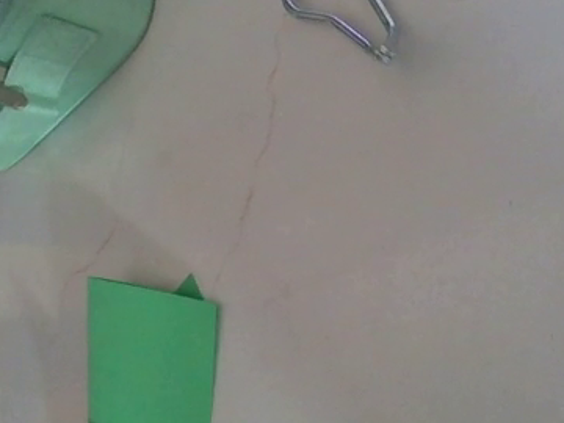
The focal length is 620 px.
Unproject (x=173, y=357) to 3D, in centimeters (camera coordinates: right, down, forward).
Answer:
(-5.9, 7.9, 32.8)

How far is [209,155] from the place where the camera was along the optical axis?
32.0 centimetres

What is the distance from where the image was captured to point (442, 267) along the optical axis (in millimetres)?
222

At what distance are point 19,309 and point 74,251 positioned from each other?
97 mm

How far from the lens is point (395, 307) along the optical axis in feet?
0.769

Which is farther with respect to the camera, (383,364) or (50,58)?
(50,58)

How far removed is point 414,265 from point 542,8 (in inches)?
3.78

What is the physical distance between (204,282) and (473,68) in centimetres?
16.7

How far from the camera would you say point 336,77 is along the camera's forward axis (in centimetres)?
26.4

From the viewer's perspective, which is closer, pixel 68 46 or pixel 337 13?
pixel 337 13

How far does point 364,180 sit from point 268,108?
0.220 ft

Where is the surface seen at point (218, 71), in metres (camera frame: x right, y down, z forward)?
(-0.032, -0.070, 0.319)

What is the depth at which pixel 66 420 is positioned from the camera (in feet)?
1.341

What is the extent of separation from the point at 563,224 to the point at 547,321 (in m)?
0.031

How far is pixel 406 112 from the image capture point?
9.38 inches

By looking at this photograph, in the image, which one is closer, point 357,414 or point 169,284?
point 357,414

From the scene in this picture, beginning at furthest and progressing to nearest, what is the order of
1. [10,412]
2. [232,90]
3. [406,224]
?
[10,412], [232,90], [406,224]

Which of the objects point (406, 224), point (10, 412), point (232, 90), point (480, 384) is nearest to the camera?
point (480, 384)

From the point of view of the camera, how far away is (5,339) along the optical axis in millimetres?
485

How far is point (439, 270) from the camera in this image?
223mm

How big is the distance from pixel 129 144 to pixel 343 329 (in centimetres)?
19.0

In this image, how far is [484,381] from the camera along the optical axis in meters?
0.207

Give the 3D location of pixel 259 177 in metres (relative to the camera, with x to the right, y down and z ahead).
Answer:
(-0.011, -0.015, 0.292)
